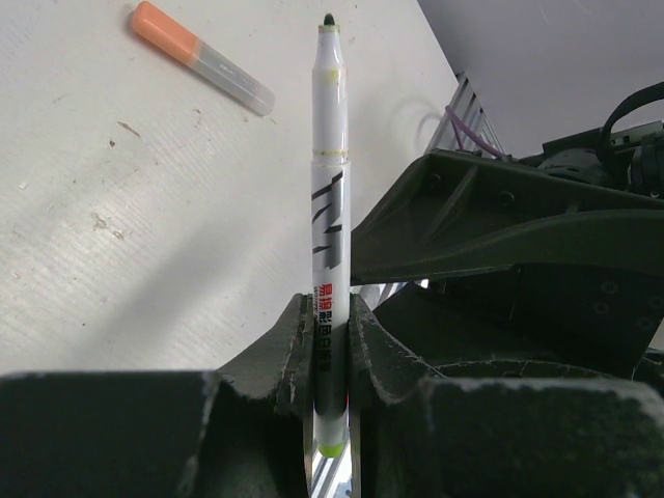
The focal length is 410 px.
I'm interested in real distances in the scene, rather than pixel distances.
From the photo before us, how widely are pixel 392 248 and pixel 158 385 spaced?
0.369ft

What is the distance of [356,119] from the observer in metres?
0.44

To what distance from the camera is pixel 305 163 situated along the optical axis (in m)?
0.38

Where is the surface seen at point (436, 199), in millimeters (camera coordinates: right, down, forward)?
(43, -22, 169)

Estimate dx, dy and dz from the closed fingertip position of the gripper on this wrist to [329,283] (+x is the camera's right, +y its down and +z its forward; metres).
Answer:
(-0.001, -0.010, -0.040)

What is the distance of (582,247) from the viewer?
13.6 cm

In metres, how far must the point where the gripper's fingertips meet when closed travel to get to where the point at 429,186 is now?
0.07

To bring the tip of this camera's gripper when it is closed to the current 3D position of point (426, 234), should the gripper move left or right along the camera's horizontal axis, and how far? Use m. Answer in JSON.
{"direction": "right", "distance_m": 0.033}

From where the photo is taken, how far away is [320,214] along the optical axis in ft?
0.34

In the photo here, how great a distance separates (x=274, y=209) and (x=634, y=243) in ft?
0.87

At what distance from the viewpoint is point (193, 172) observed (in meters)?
0.30

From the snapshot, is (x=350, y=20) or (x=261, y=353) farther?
(x=350, y=20)

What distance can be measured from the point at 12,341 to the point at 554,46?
718mm

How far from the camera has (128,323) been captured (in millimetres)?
254

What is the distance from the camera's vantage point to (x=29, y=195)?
0.23m

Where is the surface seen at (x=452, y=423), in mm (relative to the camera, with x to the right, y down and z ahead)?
(9, 13, 31)

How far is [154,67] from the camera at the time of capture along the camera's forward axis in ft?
0.94

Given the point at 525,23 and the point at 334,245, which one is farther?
the point at 525,23

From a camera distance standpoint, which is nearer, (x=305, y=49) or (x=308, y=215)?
(x=308, y=215)

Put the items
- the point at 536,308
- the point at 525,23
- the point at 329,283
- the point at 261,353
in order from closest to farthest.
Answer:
the point at 261,353 → the point at 329,283 → the point at 536,308 → the point at 525,23

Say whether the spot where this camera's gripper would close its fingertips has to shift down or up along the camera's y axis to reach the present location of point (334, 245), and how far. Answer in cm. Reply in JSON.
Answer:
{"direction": "up", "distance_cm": 2.0}

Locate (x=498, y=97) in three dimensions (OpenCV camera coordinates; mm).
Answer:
(281, -264, 683)

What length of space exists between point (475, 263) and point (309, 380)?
7.2 centimetres

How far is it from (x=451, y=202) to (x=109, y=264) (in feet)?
0.69

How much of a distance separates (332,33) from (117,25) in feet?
0.85

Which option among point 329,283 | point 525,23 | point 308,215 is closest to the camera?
point 329,283

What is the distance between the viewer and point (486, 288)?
0.612 ft
